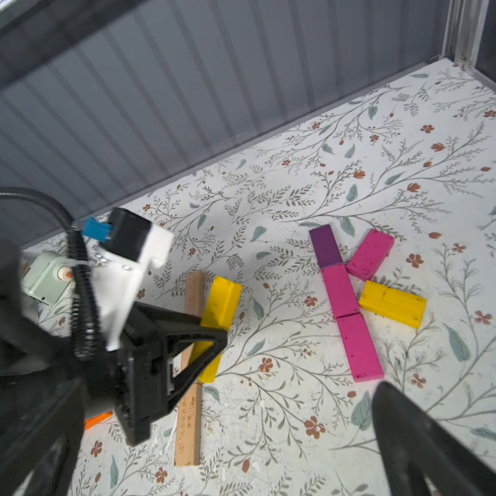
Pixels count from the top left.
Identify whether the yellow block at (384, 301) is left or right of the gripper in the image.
right
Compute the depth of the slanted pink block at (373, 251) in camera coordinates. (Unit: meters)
0.356m
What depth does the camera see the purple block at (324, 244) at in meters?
0.389m
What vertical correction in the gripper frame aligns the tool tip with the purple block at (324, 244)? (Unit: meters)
down 0.098m
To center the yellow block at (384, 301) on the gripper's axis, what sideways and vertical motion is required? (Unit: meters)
right 0.170m, down 0.118m
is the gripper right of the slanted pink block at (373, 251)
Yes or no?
no
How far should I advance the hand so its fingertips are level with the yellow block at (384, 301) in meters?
0.194m
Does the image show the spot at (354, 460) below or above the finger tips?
below
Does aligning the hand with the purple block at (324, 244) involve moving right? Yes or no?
yes
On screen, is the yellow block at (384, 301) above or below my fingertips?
above
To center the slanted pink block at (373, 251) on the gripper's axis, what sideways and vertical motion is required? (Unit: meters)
right 0.174m, down 0.090m
